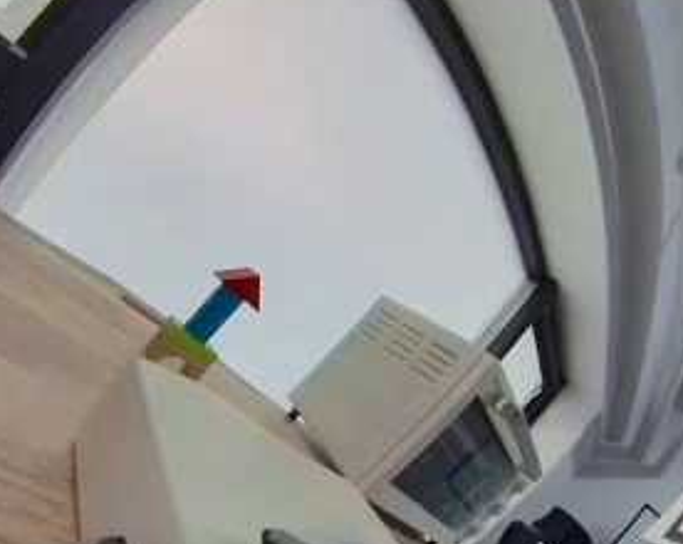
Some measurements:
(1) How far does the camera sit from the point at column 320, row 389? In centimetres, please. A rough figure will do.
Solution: Roughly 61 cm
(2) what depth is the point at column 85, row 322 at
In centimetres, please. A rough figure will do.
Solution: Roughly 27 cm
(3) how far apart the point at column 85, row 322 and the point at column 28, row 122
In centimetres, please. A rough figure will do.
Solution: Roughly 49 cm
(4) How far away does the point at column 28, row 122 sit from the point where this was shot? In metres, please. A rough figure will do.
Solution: Roughly 0.49 m
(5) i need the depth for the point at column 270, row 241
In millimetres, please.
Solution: Roughly 943 mm
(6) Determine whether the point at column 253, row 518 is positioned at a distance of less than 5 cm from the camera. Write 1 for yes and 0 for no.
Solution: 0
